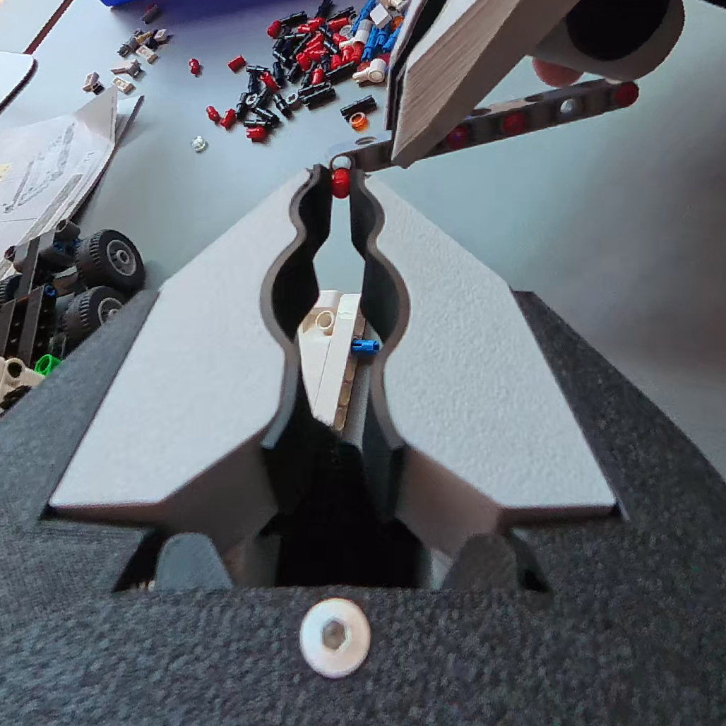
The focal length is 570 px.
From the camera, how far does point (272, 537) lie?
6.68 inches

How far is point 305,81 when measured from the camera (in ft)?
0.862

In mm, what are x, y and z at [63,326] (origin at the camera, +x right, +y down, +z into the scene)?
(-123, -17, 230)

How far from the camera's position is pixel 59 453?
72mm

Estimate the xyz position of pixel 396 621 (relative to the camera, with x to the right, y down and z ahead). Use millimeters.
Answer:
(3, 22, 57)

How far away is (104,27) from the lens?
0.411 metres

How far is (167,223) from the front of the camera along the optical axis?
0.271m

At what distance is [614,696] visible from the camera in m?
0.054

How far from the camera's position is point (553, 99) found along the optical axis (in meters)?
0.140

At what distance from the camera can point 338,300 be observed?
201 millimetres

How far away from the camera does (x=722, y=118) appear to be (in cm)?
17.1
